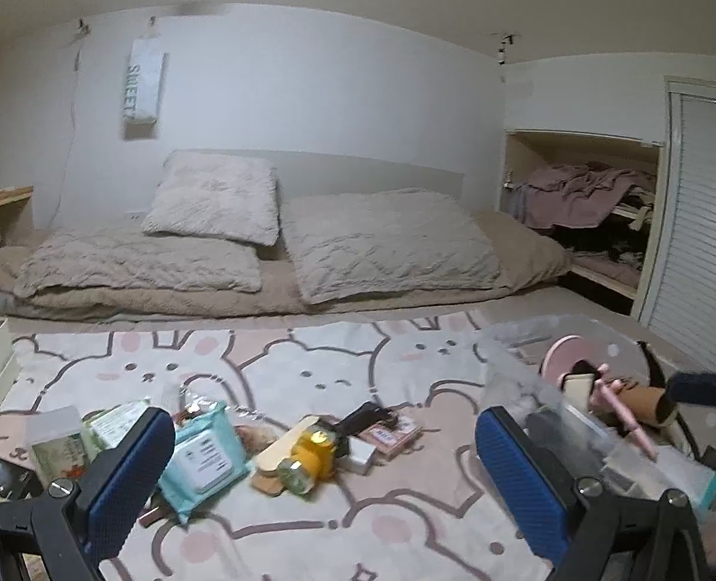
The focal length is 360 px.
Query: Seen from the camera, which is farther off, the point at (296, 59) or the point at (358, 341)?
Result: Looks like the point at (296, 59).
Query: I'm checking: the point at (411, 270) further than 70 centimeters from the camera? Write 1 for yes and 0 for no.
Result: 1
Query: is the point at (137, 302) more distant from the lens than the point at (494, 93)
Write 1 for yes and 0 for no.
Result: 0
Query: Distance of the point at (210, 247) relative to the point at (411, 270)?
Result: Looks like 56.1 centimeters.
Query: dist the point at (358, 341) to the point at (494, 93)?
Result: It's about 135.4 centimeters.
